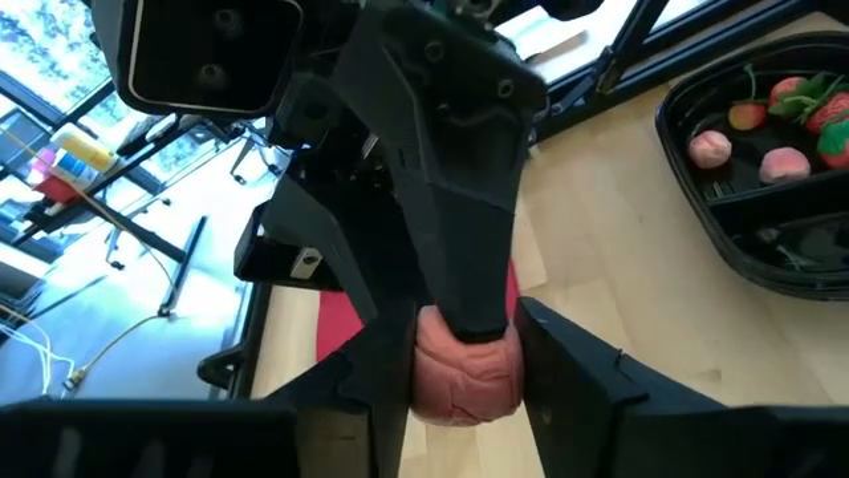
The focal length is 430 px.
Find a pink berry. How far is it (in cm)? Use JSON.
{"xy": [709, 145], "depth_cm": 36.8}
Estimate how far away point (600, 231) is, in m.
0.41
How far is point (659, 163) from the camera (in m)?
0.42
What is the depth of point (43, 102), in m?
3.14
